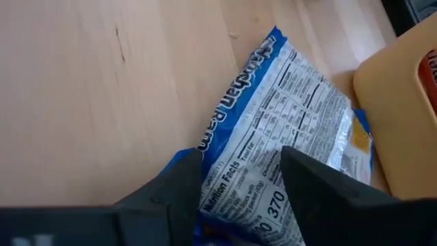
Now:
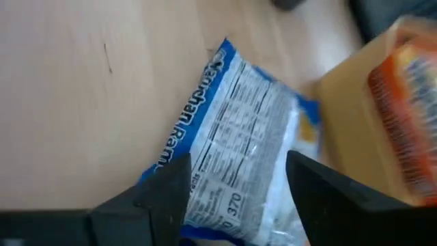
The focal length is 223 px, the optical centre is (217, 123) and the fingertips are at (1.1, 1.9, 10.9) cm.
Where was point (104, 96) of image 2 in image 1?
[116, 87]
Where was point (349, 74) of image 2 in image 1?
[392, 62]
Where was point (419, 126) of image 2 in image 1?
out of view
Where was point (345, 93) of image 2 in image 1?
[388, 84]
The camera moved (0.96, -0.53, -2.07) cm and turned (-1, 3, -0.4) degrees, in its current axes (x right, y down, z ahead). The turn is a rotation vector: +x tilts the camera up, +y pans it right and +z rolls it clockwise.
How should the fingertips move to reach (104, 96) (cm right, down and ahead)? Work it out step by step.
Same point in image 1: (116, 87)
Lens distortion: small
Corrected for the turn = (116, 87) rotated by (1, -3, 0.4) degrees = (102, 81)
Shift in y = 81 - 96 = -15 px
Pixels from centre = 81 - 123 = -42 px
Depth = (focal length · move down - pixels from centre · move ahead) / shift = (223 · (-0.53) - (-42) · (-2.07)) / (-15) = (-118.19 - 86.94) / (-15) = -205.13 / (-15) = 13.7 cm
Right of the camera = (x - centre x) · depth / focal length = (104 - 217) · 13.7 / 223 = -6.9 cm
Down from the camera = (y - centre y) · depth / focal length = (96 - 123) · 13.7 / 223 = -1.7 cm
From the fingertips = (right, down, depth) - fingertips = (-6.9, -1.7, 13.7) - (1.1, 1.9, 10.9) = (-8.0, -3.6, 2.8) cm
Between the fingers? no
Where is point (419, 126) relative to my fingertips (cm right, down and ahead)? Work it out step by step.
Same point in image 1: out of view, so can't triangulate
Depth by eye ≈ 16.8 cm
Right of the camera ≈ 15.5 cm
Down from the camera ≈ 0.2 cm
From the fingertips = (right, down, depth) - fingertips = (15.5, 0.2, 16.8) - (1.1, 1.9, 10.9) = (14.4, -1.7, 5.9) cm
Between the fingers? no
